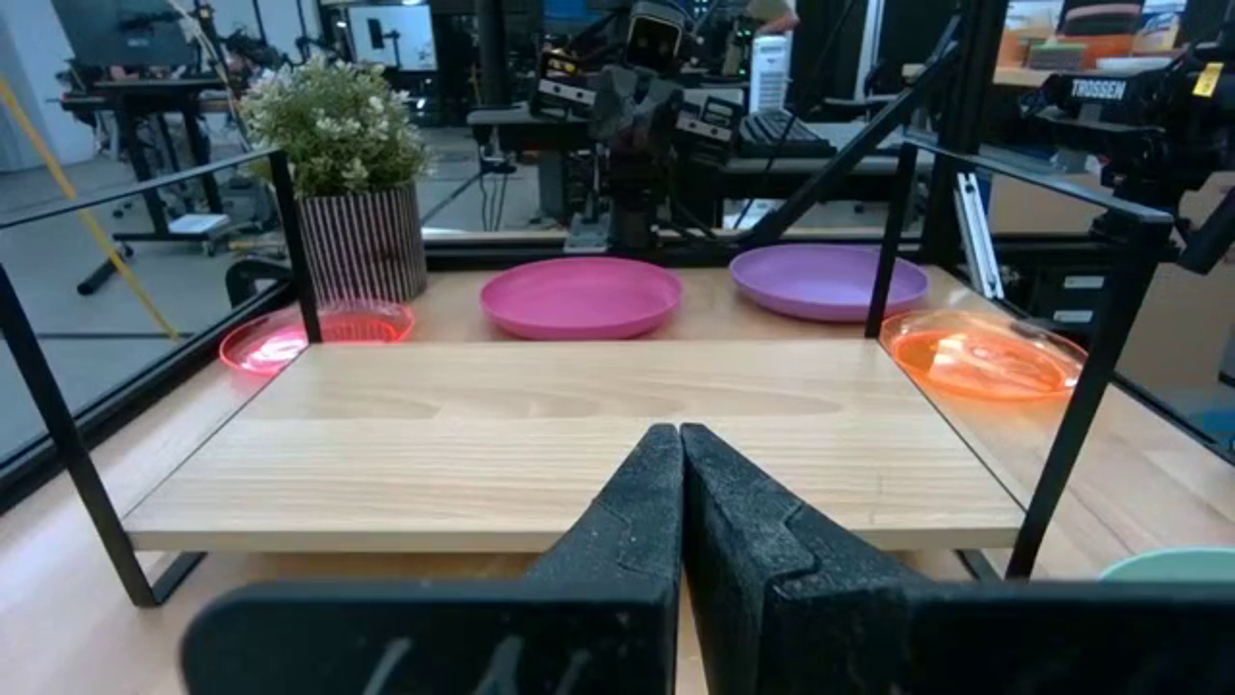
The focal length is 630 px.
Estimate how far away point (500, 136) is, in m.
1.09
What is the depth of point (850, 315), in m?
0.57
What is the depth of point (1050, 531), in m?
0.32
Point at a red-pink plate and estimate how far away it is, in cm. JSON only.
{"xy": [589, 298], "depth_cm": 63.1}
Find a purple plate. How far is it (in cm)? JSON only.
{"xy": [807, 280], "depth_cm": 67.2}
